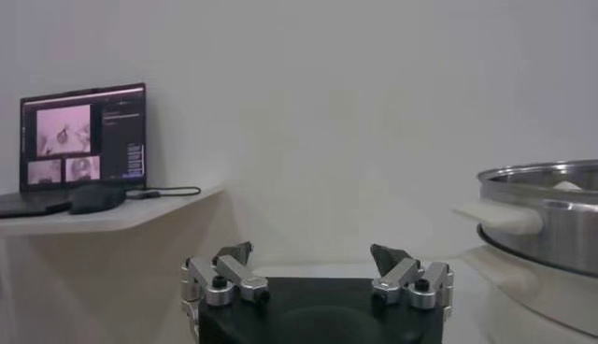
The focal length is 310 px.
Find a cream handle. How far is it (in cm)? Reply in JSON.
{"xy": [516, 220], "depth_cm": 28.6}
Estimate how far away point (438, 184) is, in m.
0.665
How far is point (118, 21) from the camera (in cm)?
76.2
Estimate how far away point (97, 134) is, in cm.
74.4
